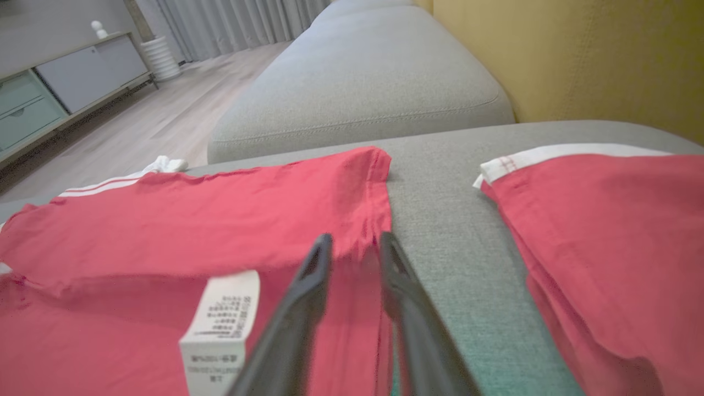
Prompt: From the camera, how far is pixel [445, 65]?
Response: It's roughly 19.4 inches from the lens.

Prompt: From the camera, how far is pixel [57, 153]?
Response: It's roughly 67.1 inches from the lens.

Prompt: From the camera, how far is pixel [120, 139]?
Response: It's roughly 64.3 inches from the lens.

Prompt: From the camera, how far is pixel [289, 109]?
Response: It's roughly 18.4 inches from the lens.

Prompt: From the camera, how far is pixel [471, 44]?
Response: It's roughly 25.7 inches from the lens.

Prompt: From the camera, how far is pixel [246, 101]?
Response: It's roughly 21.1 inches from the lens.

